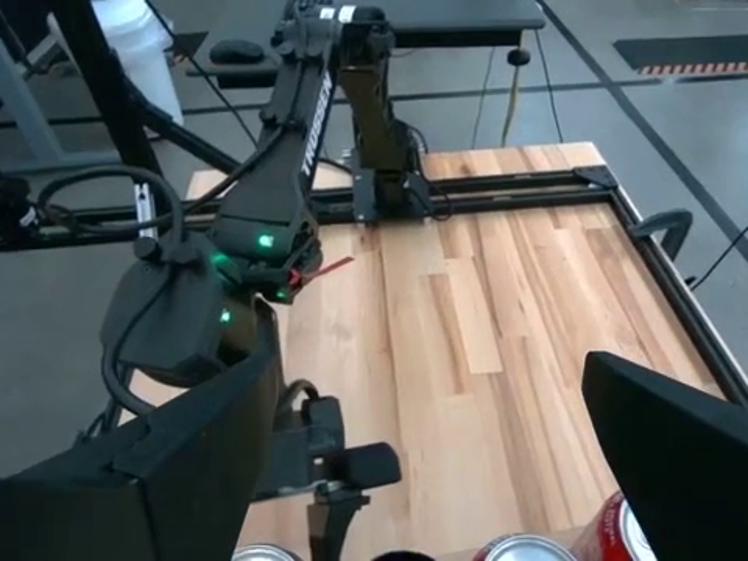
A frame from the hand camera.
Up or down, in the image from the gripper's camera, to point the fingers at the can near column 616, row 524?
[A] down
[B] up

A

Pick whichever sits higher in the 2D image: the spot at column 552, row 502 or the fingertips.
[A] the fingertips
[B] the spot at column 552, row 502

A

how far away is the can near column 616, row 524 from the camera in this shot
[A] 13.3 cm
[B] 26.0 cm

B

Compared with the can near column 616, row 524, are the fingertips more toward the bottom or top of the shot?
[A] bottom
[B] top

B

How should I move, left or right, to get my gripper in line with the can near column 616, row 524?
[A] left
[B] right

B

